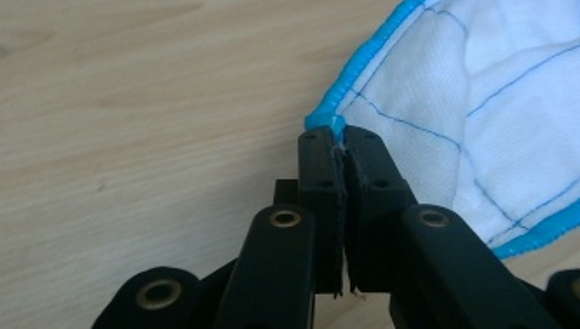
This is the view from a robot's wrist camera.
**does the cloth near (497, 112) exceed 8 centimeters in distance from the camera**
Yes

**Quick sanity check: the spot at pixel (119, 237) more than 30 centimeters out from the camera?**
No

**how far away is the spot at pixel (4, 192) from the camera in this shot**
14.1 centimeters

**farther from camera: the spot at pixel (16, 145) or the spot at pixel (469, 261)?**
The spot at pixel (16, 145)

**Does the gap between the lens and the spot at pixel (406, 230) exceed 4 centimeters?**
Yes

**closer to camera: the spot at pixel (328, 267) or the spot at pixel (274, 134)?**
The spot at pixel (328, 267)

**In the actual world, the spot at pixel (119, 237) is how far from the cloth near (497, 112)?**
15.3 centimeters

